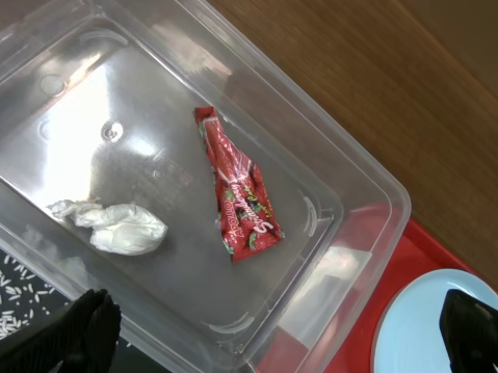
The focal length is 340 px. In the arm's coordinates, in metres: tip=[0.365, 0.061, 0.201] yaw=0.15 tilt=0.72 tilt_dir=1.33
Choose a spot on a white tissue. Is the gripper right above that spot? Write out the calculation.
White tissue: at (128, 229)
Where the gripper would land: (202, 274)
Error right in the picture ~ -0.059 m
Error up in the picture ~ 0.034 m
Picture right, in the arm's axes = (cos(yaw), sin(yaw)) = (cos(0.15), sin(0.15)) = (0.989, 0.149)
Picture up, in the arm's axes = (-sin(yaw), cos(yaw)) = (-0.149, 0.989)
Move = error right * picture right + error up * picture up = -0.059 * (0.989, 0.149) + 0.034 * (-0.149, 0.989) = (-0.063, 0.025) m
Target = tip + move = (0.365, 0.061) + (-0.063, 0.025) = (0.302, 0.086) m
Distance to move = sqrt((-0.063)**2 + 0.025**2) = 0.068 m
Lined up (within 0.02 m)? 0.068 >= 0.02, so no
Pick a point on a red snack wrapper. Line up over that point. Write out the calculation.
Red snack wrapper: at (251, 228)
Where the gripper would land: (202, 274)
Error right in the picture ~ 0.038 m
Error up in the picture ~ 0.040 m
Picture right, in the arm's axes = (cos(yaw), sin(yaw)) = (cos(0.15), sin(0.15)) = (0.989, 0.149)
Picture up, in the arm's axes = (-sin(yaw), cos(yaw)) = (-0.149, 0.989)
Move = error right * picture right + error up * picture up = 0.038 * (0.989, 0.149) + 0.040 * (-0.149, 0.989) = (0.032, 0.045) m
Target = tip + move = (0.365, 0.061) + (0.032, 0.045) = (0.397, 0.106) m
Distance to move = sqrt(0.032**2 + 0.045**2) = 0.055 m
Lined up before the move (within 0.02 m)? 0.055 >= 0.02, so no
